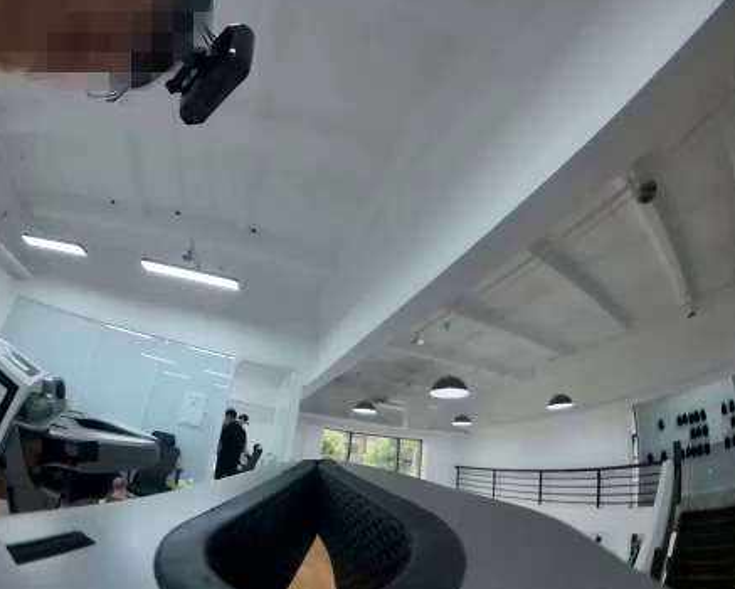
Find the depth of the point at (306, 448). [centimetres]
approximately 604.2 cm
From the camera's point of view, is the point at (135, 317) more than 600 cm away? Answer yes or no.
no
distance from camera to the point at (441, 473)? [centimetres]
approximately 736.0 cm
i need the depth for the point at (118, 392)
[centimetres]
approximately 240.0 cm
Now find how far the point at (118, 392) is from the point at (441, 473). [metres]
approximately 9.190 m
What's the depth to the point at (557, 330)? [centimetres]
approximately 475.1 cm
